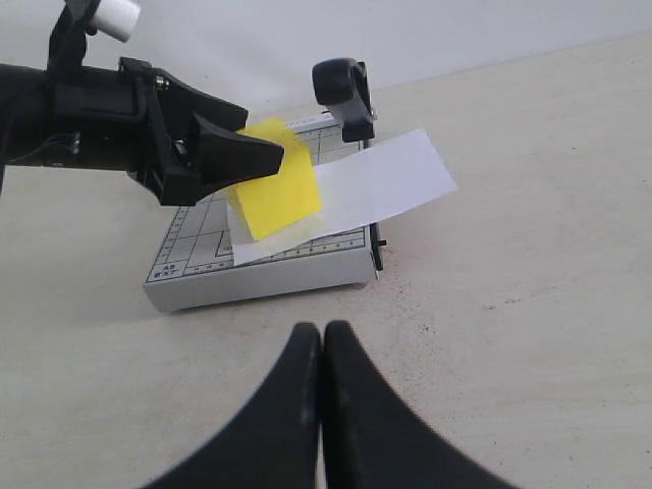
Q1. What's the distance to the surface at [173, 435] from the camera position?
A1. Somewhere near 12.5 inches.

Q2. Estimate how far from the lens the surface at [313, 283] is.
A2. I'd say 14.8 inches.

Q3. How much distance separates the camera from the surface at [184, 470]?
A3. It's roughly 2.5 inches from the lens.

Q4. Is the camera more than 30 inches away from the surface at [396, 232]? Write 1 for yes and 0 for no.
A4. 0

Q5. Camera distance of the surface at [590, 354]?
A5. That's 11.4 inches.

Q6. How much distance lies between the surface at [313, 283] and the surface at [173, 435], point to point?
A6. Best guess: 5.4 inches.

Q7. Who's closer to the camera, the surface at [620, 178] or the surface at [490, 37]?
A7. The surface at [620, 178] is closer.

